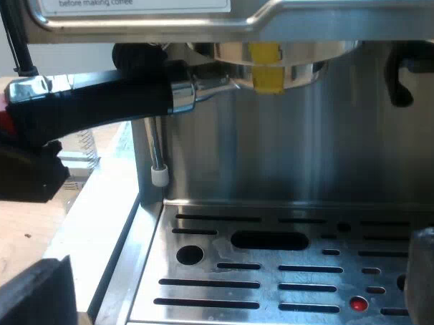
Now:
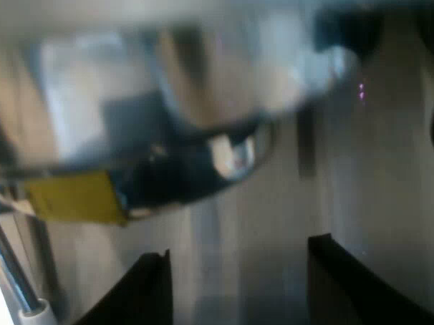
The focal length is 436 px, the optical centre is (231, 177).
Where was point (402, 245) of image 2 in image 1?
[371, 142]
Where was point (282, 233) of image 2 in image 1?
[307, 134]
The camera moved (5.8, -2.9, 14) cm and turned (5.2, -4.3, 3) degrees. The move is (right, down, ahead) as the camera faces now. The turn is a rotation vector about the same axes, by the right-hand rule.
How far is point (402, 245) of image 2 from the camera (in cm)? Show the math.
Same point in image 1: (371, 142)
Lens distortion: small
With the camera's turn undone = (371, 142) rotated by (-5.2, 4.3, -3) degrees = (406, 173)
Parallax in y = 173 - 245 = -72 px
Pixels from centre = 173 - 177 = -4 px
Depth = (focal length * move down - pixels from centre * move ahead) / parallax = (436 * (-2.9) - (-4) * 14) / (-72) = (-1264.4 - (-56)) / (-72) = -1208.4 / (-72) = 16.8 cm
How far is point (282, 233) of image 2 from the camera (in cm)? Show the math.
Same point in image 1: (307, 134)
Lens distortion: small
With the camera's turn undone = (307, 134) rotated by (-5.2, 4.3, -3) degrees = (339, 169)
Parallax in y = 169 - 233 = -64 px
Pixels from centre = 169 - 177 = -8 px
Depth = (focal length * move down - pixels from centre * move ahead) / parallax = (436 * (-2.9) - (-8) * 14) / (-64) = (-1264.4 - (-112)) / (-64) = -1152.4 / (-64) = 18.0 cm
